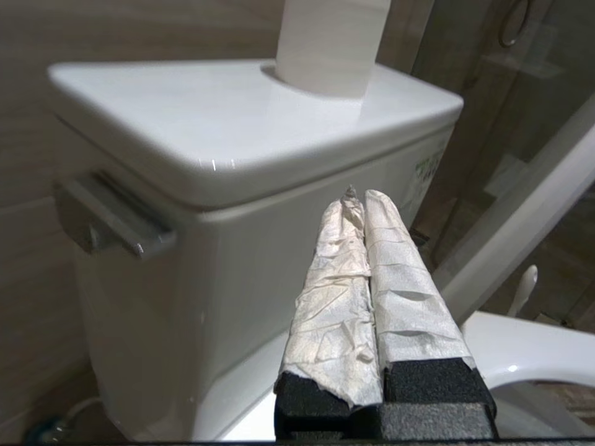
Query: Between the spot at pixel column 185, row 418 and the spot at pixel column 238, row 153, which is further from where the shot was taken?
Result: the spot at pixel column 185, row 418
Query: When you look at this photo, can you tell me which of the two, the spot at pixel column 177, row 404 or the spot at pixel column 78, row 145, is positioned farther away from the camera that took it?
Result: the spot at pixel column 177, row 404
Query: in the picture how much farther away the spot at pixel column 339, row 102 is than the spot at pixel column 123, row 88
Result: approx. 10.1 cm
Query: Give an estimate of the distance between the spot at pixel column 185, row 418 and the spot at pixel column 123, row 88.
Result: approx. 25.6 cm
